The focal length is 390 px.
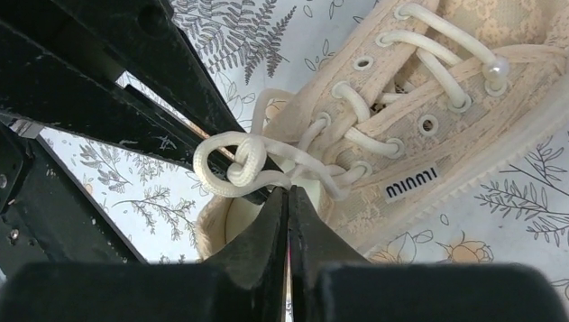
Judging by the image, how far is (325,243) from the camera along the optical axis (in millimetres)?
91

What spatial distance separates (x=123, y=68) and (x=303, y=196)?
0.222ft

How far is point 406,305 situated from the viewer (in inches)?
1.24

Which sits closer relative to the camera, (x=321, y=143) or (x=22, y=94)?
(x=22, y=94)

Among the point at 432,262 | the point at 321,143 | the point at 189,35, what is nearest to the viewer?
the point at 321,143

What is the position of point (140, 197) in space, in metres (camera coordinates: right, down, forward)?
(-0.114, 0.028, 0.312)

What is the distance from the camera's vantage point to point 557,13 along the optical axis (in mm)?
146

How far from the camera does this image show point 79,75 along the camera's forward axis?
9.8cm

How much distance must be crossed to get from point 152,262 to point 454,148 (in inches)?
9.40

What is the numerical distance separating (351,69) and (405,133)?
0.117ft

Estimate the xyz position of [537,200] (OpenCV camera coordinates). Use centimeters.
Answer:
(12.4, 1.9, 18.7)

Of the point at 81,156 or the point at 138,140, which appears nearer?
the point at 138,140

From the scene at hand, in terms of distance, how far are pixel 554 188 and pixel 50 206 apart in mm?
392

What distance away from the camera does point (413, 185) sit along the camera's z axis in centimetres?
16.0

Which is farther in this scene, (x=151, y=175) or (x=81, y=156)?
(x=81, y=156)

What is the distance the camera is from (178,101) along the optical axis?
11.8cm

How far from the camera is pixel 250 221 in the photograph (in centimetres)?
18.3

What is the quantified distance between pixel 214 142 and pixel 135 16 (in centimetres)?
4.5

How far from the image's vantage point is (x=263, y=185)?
0.142m

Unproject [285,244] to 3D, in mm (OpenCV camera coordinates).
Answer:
(0, 21, 98)

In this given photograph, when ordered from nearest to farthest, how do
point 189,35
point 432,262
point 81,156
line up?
1. point 432,262
2. point 189,35
3. point 81,156

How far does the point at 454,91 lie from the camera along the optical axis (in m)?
0.149

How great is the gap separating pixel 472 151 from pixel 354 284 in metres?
0.147
